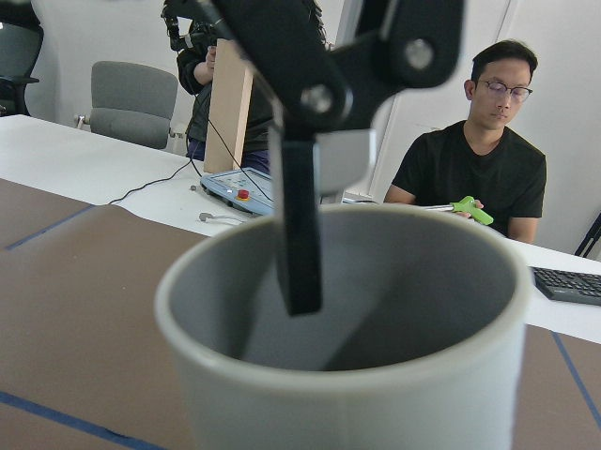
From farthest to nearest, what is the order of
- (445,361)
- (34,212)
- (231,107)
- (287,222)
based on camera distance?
1. (231,107)
2. (34,212)
3. (287,222)
4. (445,361)

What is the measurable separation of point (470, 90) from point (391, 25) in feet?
4.774

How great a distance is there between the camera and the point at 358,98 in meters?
0.103

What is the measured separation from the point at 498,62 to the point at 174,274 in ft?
4.561

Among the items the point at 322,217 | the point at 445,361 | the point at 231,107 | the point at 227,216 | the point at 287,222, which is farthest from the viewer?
the point at 231,107

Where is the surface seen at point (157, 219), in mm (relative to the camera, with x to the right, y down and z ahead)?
(-332, -8, 997)

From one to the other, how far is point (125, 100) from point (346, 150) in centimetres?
244.3

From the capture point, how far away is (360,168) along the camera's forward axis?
0.116 metres

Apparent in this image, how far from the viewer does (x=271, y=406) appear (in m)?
0.084

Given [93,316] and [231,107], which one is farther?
[231,107]

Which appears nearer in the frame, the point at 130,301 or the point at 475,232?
the point at 475,232

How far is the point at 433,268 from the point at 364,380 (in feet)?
0.217

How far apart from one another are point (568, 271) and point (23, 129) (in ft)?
5.496

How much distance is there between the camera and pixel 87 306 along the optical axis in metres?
0.523

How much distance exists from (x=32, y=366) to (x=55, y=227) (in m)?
0.305

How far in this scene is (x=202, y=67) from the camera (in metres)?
1.385

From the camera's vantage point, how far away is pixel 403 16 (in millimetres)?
97

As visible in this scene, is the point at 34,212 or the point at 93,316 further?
the point at 34,212

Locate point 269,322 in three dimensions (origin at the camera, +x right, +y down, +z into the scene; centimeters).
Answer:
(-1.1, 3.3, 14.5)

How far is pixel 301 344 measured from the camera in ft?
0.500

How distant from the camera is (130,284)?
579 mm

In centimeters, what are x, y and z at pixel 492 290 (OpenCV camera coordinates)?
(5.2, 1.8, 11.7)

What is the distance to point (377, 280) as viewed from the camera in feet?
0.495
